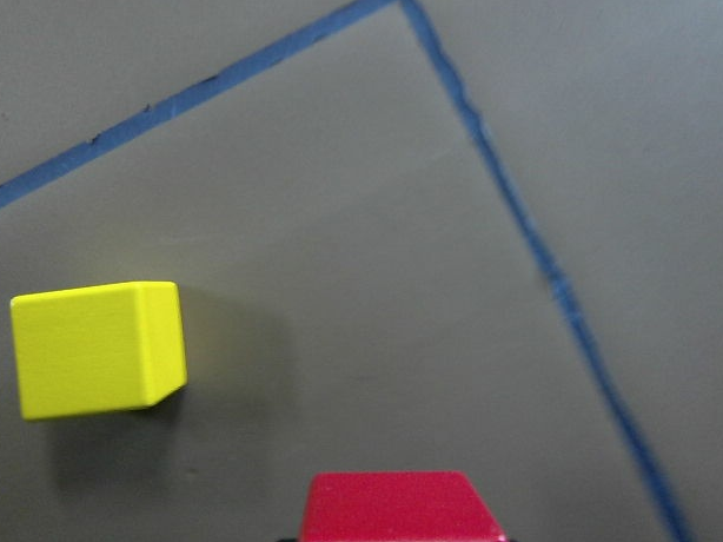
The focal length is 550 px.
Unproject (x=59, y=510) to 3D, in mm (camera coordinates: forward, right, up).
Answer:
(253, -141, -112)

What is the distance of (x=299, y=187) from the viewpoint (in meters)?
0.26

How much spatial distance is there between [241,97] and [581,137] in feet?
0.55

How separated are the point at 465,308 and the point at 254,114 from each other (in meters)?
0.14

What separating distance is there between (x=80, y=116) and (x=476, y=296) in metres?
0.21

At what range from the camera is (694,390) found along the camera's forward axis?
0.881ft

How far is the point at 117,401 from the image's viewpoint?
0.21 metres

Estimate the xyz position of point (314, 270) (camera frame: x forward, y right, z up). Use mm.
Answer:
(262, -22, 0)

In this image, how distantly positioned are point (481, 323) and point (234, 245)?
0.406ft

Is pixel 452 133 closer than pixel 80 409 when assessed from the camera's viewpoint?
No

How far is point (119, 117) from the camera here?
0.26 m

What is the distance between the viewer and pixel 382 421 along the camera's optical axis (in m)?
0.26

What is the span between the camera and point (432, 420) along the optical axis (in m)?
0.26

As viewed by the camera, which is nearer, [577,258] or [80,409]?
[80,409]

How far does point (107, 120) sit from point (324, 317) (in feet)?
0.46

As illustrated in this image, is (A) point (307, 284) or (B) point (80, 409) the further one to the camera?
(A) point (307, 284)

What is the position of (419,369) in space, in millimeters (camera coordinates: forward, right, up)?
(262, 28, -47)

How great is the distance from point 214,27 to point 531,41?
0.507ft

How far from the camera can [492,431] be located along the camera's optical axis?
0.26 m

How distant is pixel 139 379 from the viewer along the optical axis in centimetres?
20.9

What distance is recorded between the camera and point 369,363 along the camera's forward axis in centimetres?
26.1
